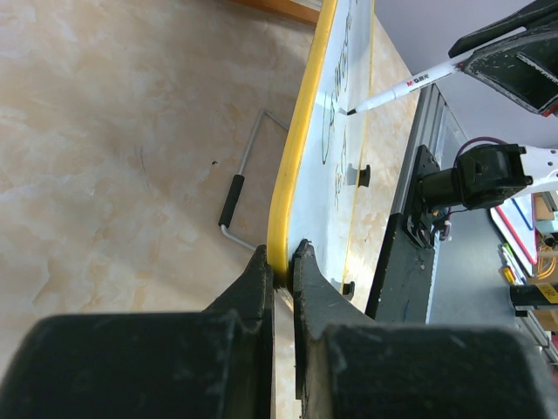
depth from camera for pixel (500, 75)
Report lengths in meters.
0.237 m.

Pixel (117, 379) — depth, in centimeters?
3.1 cm, roughly.

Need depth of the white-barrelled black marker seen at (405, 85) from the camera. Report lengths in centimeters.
That's 24.2 cm.

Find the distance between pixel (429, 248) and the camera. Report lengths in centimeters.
I'd say 56.2 cm.

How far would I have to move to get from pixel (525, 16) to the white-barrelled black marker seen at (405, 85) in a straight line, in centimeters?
8.8 cm

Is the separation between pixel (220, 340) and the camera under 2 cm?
Nope

